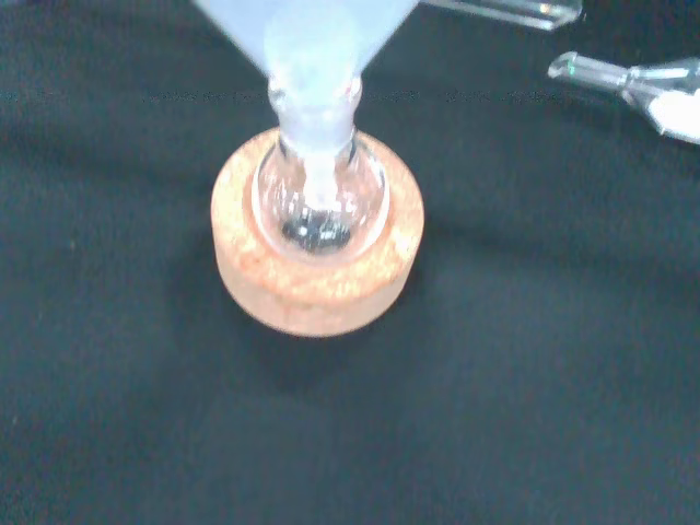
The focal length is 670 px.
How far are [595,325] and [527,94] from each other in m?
0.12

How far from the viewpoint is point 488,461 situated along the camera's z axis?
0.23 meters

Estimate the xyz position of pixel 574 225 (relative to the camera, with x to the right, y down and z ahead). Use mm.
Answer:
(96, -16, 292)

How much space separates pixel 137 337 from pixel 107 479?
49 millimetres

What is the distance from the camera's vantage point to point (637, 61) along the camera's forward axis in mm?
350

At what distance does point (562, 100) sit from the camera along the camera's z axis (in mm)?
329

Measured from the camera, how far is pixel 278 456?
0.23 meters

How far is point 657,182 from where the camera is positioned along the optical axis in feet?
1.02

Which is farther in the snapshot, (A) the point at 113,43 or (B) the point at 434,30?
(B) the point at 434,30

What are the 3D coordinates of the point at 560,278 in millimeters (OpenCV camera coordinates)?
(86, 6, 277)

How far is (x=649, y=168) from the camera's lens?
31.4 centimetres

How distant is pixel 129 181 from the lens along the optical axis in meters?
0.27

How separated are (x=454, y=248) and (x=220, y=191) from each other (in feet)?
0.33

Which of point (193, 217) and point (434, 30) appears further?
point (434, 30)

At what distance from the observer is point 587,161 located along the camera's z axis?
311 mm

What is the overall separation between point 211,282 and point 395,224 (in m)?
0.07

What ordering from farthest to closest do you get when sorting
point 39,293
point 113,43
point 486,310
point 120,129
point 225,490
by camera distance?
point 113,43 → point 120,129 → point 486,310 → point 39,293 → point 225,490
